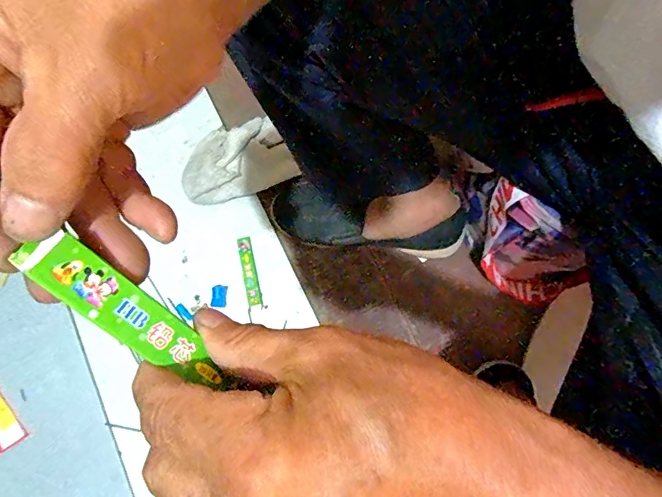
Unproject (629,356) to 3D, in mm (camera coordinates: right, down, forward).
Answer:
(215, 78, 333)

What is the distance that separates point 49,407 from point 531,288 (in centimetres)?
69.0

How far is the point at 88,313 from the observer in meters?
0.149

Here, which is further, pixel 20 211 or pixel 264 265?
pixel 264 265

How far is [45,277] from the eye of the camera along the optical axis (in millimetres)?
144

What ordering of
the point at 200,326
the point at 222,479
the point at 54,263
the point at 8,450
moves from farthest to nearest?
the point at 8,450 > the point at 200,326 > the point at 54,263 > the point at 222,479

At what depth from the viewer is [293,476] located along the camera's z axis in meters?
0.116

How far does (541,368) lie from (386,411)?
0.540 meters

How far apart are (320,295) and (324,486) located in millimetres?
535

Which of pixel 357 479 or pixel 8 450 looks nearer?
pixel 357 479

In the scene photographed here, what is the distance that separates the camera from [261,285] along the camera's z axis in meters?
0.646

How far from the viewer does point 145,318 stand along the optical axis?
0.528ft

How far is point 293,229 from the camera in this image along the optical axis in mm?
656

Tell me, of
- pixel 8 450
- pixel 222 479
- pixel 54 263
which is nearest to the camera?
pixel 222 479

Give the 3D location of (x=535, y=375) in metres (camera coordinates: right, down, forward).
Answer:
(0.263, 0.164, 0.591)

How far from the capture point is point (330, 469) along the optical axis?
120 mm

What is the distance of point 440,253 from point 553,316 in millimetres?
172

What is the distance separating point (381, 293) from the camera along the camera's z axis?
0.664 meters

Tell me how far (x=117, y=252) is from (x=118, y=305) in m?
0.023

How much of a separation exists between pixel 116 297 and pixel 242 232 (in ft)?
1.675

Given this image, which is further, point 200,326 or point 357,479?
point 200,326

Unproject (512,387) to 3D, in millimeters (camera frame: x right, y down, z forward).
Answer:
(234, 179, 589)

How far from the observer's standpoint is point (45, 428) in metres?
0.602
